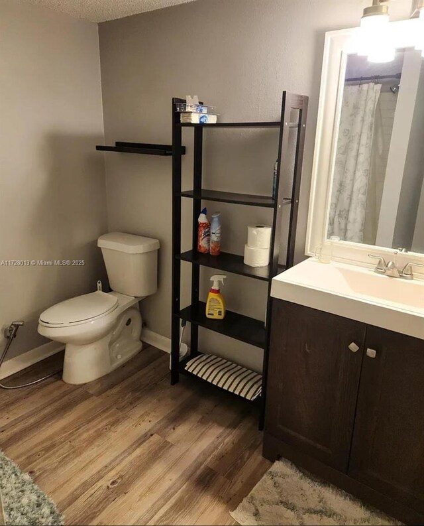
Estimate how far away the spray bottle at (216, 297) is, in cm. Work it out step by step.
Opposite edges: (216, 274), (215, 319)
Actual size: about 24.7 cm
Apparent size = sqrt((216 - 215)^2 + (319 - 274)^2) = 45 px
Focal length: about 390 px
Depth = focal length * actual size / apparent size = 390 * 24.7 / 45 = 214.1 cm
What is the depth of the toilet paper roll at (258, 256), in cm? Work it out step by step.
Opposite edges: (243, 256), (269, 256)
Actual size: about 12.7 cm
Apparent size = 269 - 243 = 26 px
Depth = focal length * actual size / apparent size = 390 * 12.7 / 26 = 190.5 cm
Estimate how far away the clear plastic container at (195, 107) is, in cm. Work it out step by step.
Opposite edges: (175, 107), (213, 109)
Actual size: about 18.4 cm
Apparent size = sqrt((213 - 175)^2 + (109 - 107)^2) = 38 px
Depth = focal length * actual size / apparent size = 390 * 18.4 / 38 = 188.8 cm
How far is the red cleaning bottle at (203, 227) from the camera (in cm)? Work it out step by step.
Opposite edges: (204, 207), (203, 253)
Actual size: about 25.5 cm
Apparent size = sqrt((204 - 203)^2 + (253 - 207)^2) = 46 px
Depth = focal length * actual size / apparent size = 390 * 25.5 / 46 = 216.2 cm
